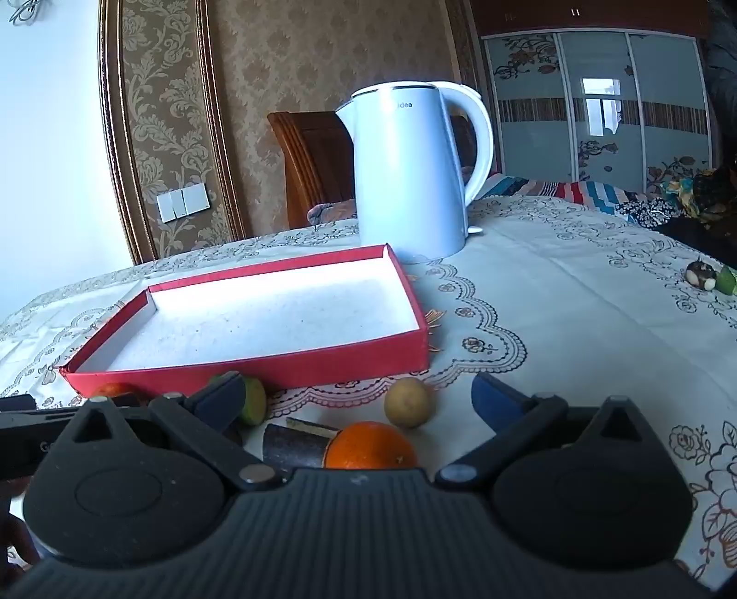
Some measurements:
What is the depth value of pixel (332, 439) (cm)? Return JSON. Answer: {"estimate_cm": 15.4}
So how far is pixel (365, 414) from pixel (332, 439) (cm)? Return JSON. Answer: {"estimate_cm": 5.5}
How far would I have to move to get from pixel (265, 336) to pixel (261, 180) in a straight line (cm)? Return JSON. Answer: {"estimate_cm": 110.7}
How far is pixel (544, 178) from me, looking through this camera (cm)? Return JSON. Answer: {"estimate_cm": 308.2}
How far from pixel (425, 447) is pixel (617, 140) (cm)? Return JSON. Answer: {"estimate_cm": 366.5}
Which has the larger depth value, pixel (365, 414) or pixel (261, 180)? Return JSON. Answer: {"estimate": "pixel (261, 180)"}
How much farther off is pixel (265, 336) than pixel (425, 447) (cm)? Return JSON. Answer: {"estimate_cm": 13.6}
